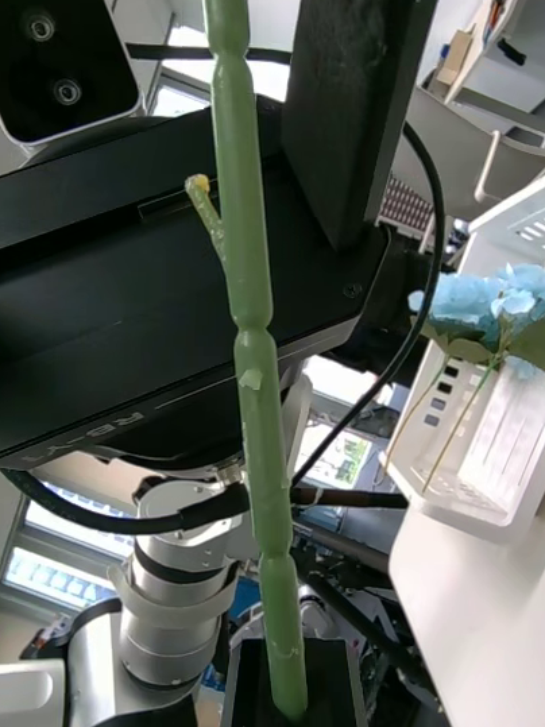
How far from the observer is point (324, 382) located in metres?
4.883

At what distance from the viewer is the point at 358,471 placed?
4886 millimetres

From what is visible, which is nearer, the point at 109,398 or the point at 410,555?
the point at 109,398

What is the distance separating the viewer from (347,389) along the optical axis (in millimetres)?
4878

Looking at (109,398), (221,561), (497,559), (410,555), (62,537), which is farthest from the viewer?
(62,537)

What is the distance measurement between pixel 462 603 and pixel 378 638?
761mm

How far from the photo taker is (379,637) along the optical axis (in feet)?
4.163

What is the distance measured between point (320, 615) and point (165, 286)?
2.496 m

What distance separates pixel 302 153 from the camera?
128 mm

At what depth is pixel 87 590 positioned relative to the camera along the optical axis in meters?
4.974

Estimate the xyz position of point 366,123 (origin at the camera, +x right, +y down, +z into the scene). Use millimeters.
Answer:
(18, -45, 102)

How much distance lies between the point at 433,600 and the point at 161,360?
2.301 ft

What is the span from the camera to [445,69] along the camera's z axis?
2967mm

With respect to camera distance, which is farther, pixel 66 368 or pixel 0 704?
pixel 0 704

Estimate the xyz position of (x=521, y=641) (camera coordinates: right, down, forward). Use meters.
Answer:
(0.235, 0.263, 0.479)

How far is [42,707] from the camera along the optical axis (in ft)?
1.150

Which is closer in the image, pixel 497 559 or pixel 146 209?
pixel 146 209

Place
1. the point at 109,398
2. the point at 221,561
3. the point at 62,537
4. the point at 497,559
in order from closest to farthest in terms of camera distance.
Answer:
1. the point at 109,398
2. the point at 221,561
3. the point at 497,559
4. the point at 62,537

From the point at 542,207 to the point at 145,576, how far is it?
0.544 metres

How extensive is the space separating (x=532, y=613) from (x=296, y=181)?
506mm

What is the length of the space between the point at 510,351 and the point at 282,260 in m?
0.538

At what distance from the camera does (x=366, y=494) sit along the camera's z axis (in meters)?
1.326

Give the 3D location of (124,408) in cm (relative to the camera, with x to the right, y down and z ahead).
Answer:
(-3.3, 1.0, 11.7)
